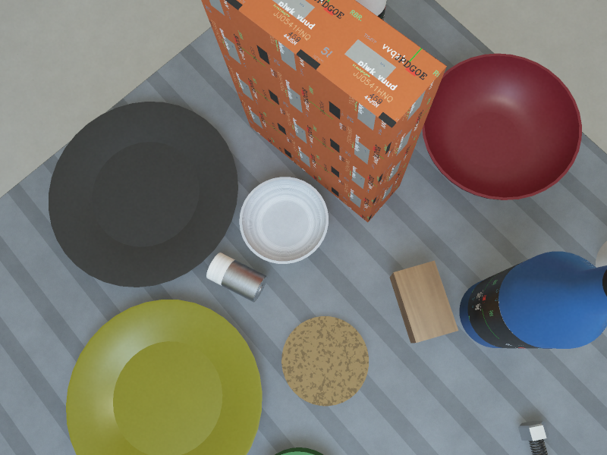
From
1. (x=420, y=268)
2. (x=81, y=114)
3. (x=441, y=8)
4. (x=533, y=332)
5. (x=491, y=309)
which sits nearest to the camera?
(x=533, y=332)

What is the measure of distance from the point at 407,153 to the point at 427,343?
0.732 feet

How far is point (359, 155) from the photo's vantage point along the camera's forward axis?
0.453 meters

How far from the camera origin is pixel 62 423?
60.3cm

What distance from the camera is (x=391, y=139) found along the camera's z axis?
388 millimetres

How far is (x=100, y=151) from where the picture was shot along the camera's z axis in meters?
0.663

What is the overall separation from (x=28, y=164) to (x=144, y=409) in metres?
1.363

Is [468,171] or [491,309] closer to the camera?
[491,309]

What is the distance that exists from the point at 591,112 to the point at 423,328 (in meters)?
1.379

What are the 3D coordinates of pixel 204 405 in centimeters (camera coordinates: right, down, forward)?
(-11.0, 19.7, 59.4)

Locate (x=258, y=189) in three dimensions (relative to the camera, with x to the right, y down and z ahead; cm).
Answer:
(-5.3, -4.4, 62.6)

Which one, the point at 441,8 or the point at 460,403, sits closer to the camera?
the point at 460,403

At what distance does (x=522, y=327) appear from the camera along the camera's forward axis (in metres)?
0.419

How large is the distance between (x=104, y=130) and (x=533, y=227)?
1.729 ft

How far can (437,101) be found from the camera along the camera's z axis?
2.069 ft

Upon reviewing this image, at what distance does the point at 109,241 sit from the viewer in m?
0.640

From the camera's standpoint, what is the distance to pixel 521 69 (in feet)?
2.046
